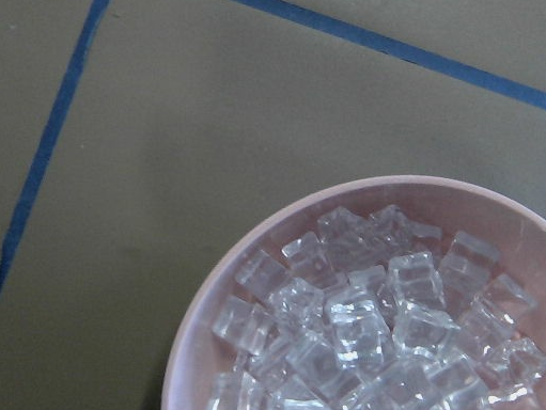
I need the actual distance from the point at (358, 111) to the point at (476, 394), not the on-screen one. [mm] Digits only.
170
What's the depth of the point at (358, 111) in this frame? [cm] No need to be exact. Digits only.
31
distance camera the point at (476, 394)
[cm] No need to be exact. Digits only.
25
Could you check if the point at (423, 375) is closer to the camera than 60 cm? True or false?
True.
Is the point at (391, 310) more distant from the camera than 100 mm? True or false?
True.
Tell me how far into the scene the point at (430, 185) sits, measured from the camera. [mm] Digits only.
211
